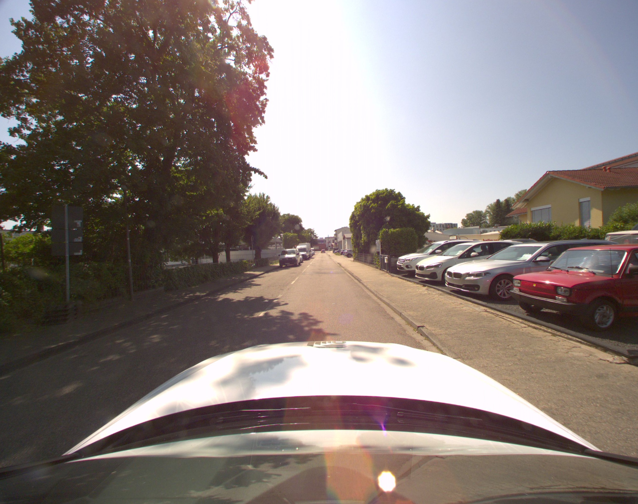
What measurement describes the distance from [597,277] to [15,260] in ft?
60.5

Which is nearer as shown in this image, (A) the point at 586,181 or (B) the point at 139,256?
(B) the point at 139,256

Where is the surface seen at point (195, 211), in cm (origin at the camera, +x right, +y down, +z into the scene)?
(-521, -159, 974)

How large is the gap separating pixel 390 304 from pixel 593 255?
4551 mm

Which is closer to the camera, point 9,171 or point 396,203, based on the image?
point 9,171

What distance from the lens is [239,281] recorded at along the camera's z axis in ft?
45.0

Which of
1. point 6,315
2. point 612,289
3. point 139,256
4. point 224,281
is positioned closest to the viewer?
point 612,289

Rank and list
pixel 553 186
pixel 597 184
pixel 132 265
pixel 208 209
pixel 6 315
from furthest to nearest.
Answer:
1. pixel 553 186
2. pixel 597 184
3. pixel 208 209
4. pixel 132 265
5. pixel 6 315

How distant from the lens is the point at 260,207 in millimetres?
25277

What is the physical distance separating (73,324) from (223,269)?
10408 mm

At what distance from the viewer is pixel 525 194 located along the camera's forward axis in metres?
21.6

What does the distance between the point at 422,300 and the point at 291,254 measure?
2000cm

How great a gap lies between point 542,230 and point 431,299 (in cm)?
1037

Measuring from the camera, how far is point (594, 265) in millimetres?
4998

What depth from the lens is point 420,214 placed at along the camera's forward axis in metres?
18.8

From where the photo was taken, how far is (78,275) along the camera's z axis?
271 inches

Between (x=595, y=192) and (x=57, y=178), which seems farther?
(x=595, y=192)

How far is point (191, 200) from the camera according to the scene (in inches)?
407

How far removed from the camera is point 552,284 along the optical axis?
412cm

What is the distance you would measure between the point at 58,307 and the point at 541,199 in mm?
30426

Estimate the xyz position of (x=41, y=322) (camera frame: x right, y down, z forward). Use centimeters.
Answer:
(-693, 175, 588)

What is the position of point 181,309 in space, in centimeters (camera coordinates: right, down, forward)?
(-433, 178, 730)

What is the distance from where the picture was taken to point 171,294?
9815 mm
